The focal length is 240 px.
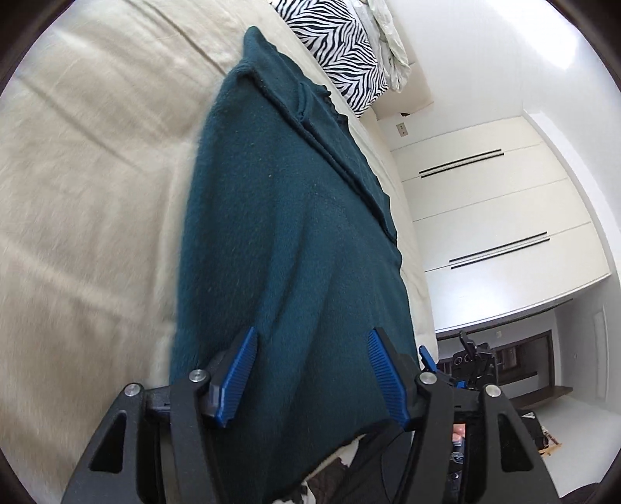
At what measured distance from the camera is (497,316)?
4.681 feet

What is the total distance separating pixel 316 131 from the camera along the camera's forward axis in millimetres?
264

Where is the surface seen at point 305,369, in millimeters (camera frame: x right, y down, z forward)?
(-3, 72, 161)

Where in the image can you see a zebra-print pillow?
(342, 54)

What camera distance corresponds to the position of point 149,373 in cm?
6.9

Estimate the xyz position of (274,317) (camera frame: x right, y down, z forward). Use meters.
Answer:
(-0.022, 0.031, 0.148)

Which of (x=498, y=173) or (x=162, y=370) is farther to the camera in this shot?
(x=498, y=173)

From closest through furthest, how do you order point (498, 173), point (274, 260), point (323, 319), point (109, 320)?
point (109, 320) → point (274, 260) → point (323, 319) → point (498, 173)

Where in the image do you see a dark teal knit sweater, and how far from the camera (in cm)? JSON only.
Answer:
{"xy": [287, 240], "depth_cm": 17.5}

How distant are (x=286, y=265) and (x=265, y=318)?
4.4cm

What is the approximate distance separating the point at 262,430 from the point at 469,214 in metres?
2.305

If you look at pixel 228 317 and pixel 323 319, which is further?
pixel 323 319

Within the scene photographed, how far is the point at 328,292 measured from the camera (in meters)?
0.202

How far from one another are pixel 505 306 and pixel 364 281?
1889 millimetres

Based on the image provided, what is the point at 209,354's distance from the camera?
0.099 m

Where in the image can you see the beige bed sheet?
[85, 217]

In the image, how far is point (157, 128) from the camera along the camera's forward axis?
91 mm

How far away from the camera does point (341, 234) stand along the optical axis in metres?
0.256

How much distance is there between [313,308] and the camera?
0.581ft

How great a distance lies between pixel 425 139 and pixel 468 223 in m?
1.207
